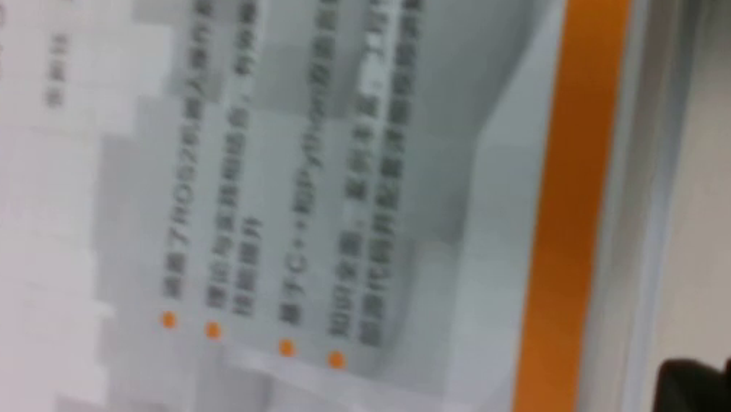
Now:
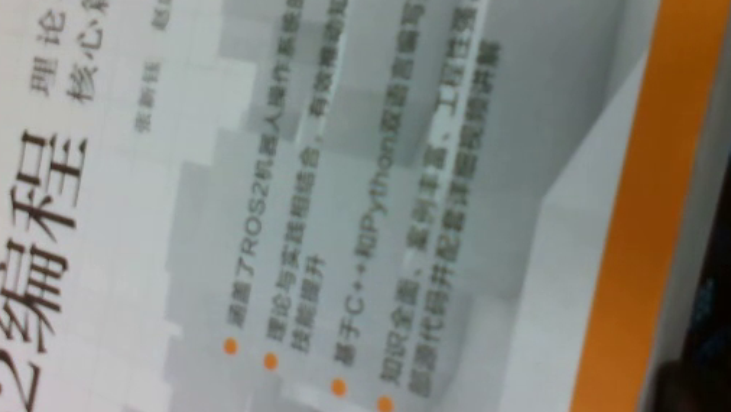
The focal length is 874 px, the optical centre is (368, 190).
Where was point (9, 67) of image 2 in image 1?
out of view
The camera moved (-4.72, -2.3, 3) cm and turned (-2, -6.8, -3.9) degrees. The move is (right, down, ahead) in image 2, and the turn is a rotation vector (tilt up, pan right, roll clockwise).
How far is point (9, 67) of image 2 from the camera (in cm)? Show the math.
In image 1: out of view, so can't triangulate
Estimated depth ≈ 17.5 cm
